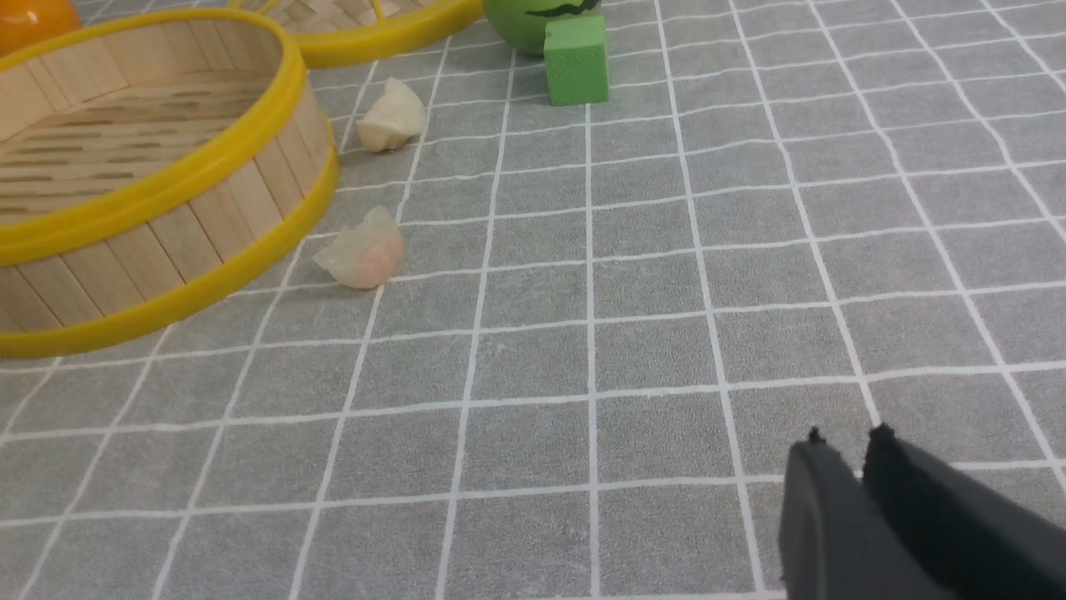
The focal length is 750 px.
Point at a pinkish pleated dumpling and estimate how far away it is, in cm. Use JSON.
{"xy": [361, 259], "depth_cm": 34.2}
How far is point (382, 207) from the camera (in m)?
0.36
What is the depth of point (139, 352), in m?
0.35
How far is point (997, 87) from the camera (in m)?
0.39
